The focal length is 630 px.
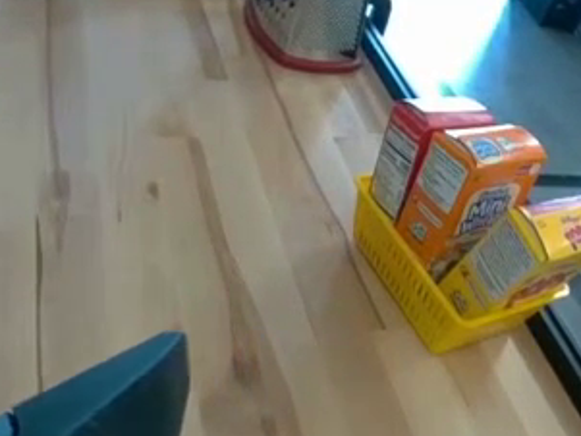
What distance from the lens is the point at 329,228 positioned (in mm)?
523

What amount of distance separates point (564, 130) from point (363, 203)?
93.71 inches

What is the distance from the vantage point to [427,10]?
10.224 ft

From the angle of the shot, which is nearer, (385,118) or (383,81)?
(385,118)

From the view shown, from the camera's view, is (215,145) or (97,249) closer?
(97,249)

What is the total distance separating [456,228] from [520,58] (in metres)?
2.84

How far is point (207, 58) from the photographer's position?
0.67 m

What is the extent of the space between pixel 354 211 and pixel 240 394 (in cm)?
21.3

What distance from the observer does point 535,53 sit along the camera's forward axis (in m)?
3.07

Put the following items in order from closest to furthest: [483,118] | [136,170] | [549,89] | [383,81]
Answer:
[483,118], [136,170], [383,81], [549,89]

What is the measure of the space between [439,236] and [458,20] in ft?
9.71

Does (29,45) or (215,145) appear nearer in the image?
(215,145)

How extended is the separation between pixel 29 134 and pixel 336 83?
323 millimetres

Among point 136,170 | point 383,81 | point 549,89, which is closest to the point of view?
point 136,170

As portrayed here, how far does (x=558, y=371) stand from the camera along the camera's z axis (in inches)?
17.97

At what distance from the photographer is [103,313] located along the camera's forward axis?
0.41 m

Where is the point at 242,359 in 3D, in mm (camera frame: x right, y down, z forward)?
(-30, 93, 411)

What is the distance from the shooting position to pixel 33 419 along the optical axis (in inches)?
2.92

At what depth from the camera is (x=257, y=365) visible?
409 millimetres

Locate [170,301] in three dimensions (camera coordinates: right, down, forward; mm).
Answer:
(-79, 57, 431)

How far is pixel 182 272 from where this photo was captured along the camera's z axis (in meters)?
0.45

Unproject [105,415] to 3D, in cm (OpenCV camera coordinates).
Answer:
(-2.2, 2.4, 7.8)

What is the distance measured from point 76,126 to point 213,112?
124mm
